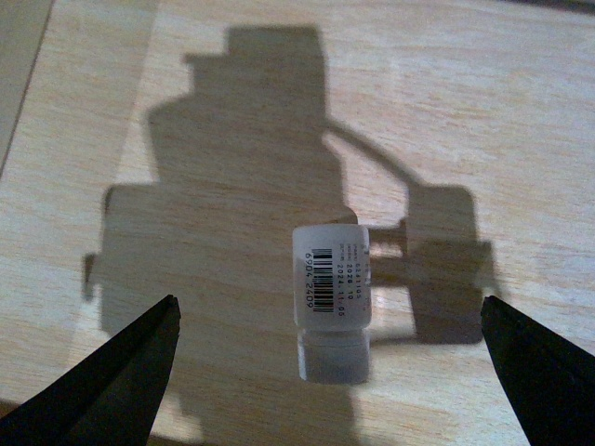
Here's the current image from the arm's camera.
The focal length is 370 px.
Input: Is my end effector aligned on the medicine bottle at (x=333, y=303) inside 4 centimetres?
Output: Yep
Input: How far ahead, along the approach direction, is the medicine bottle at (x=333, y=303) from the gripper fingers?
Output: 2.3 centimetres
